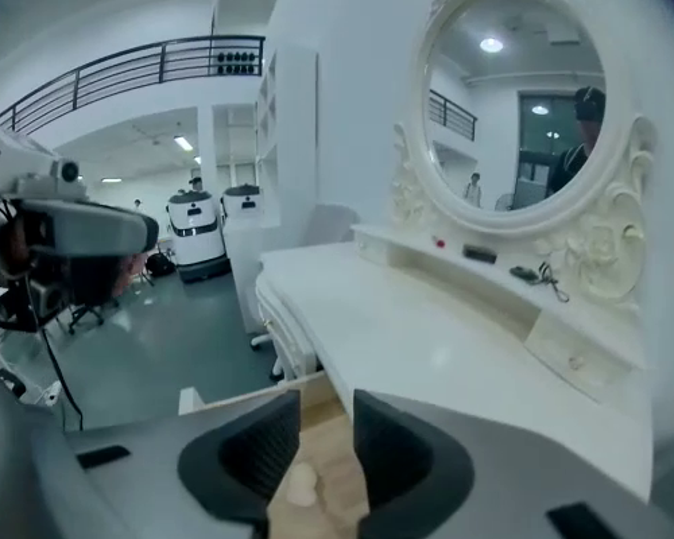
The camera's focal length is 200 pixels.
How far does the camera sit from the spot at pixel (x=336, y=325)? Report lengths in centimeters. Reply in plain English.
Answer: Looks like 32.6 cm.
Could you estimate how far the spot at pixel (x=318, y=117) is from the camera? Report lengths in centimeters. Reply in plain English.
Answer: Depth: 109.6 cm.
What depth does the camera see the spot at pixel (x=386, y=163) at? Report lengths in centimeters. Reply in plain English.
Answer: Maybe 69.6 cm.
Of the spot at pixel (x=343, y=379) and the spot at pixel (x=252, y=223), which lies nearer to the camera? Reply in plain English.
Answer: Closer: the spot at pixel (x=343, y=379)
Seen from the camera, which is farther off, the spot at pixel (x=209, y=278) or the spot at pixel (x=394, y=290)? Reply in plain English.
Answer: The spot at pixel (x=209, y=278) is the more distant one.
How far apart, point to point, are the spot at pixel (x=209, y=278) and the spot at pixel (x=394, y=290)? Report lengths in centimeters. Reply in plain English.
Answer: Best guess: 256.8 cm.
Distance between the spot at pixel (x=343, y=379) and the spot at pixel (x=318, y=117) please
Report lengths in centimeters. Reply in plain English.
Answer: Around 137.0 cm, point to point.
